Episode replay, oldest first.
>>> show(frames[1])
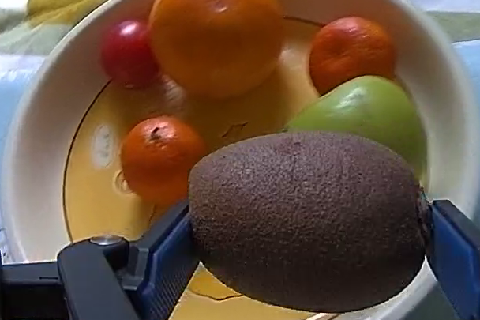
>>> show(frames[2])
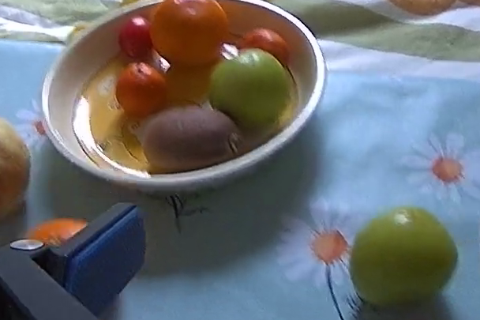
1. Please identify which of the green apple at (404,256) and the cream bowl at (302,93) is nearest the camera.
the green apple
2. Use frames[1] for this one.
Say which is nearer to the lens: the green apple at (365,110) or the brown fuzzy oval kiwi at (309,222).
the brown fuzzy oval kiwi
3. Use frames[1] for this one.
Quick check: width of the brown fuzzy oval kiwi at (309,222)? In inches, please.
about 2.0 in
